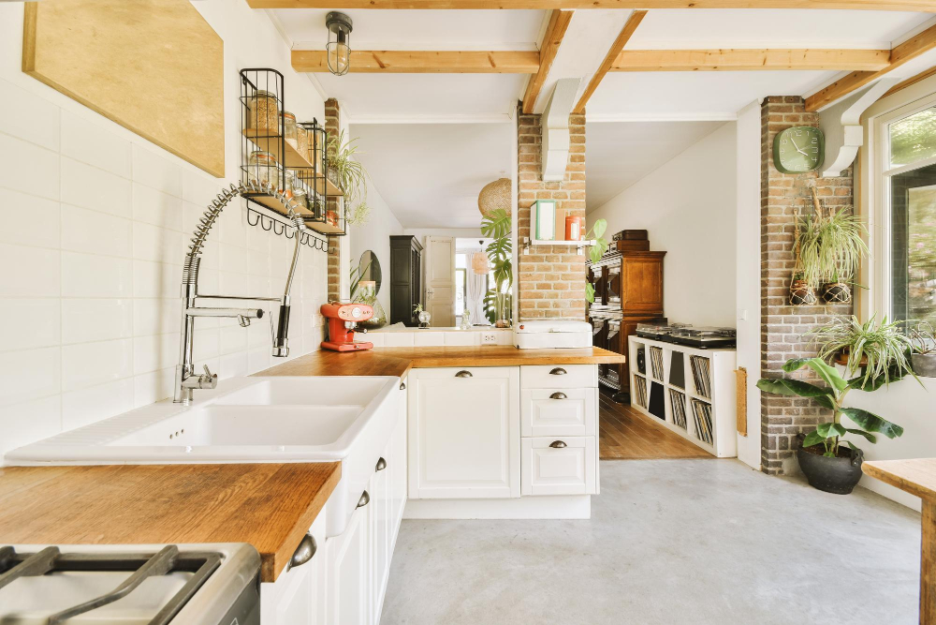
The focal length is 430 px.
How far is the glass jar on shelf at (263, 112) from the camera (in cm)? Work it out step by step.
Edge pixels: (263, 90), (263, 133)
True span: about 17.3 cm
Span in the image = 133 - 90 = 43 px
Depth = focal length * true span / span in the image = 430 * 17.3 / 43 = 173.0 cm
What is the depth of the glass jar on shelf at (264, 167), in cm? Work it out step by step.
Edge pixels: (264, 151), (264, 184)
True span: about 13.7 cm
Span in the image = 184 - 151 = 33 px
Depth = focal length * true span / span in the image = 430 * 13.7 / 33 = 178.5 cm
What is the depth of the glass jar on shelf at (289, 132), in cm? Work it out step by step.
Edge pixels: (289, 112), (291, 145)
True span: about 14.0 cm
Span in the image = sqrt((291 - 289)^2 + (145 - 112)^2) = 33 px
Depth = focal length * true span / span in the image = 430 * 14.0 / 33 = 182.4 cm
